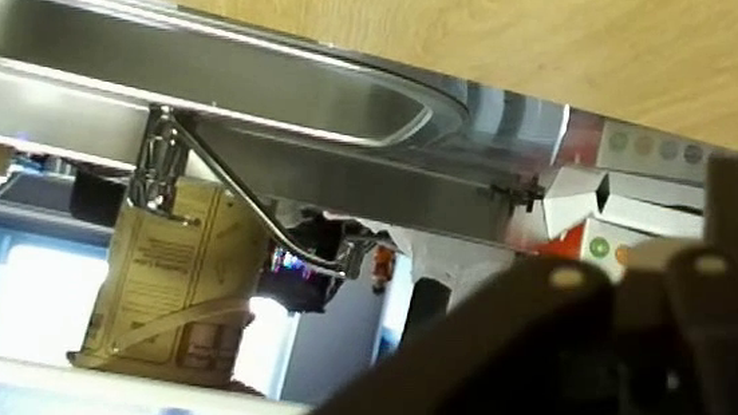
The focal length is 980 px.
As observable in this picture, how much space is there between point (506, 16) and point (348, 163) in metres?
0.681

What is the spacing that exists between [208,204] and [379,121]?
270 mm

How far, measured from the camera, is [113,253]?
112.6 centimetres

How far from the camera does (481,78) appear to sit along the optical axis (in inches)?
22.08

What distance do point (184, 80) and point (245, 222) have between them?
0.249 m

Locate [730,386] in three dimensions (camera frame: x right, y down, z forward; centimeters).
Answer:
(3.5, 1.7, 9.1)

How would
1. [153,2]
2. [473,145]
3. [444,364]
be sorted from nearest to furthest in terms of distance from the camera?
[444,364] → [153,2] → [473,145]

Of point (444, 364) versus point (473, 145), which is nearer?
point (444, 364)

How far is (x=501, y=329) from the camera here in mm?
111

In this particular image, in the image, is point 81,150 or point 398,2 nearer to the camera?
point 398,2

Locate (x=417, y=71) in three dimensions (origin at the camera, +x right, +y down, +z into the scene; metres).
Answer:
(0.031, -0.086, 0.623)

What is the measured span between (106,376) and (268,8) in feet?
2.141

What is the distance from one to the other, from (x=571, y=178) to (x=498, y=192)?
0.163m

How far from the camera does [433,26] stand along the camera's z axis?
0.483m

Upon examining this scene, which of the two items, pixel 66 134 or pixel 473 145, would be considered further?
pixel 66 134

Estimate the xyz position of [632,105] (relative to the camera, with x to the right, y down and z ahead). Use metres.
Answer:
(0.148, -0.057, 0.537)

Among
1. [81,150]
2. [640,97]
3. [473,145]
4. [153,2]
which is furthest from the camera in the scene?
[81,150]

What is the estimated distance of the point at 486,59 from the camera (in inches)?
20.29

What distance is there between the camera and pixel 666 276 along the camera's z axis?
12.3 centimetres

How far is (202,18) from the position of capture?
0.615m

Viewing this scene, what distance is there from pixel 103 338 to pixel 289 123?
1.147 feet

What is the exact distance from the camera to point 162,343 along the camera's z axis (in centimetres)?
111.2

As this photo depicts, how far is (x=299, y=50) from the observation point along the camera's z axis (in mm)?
626
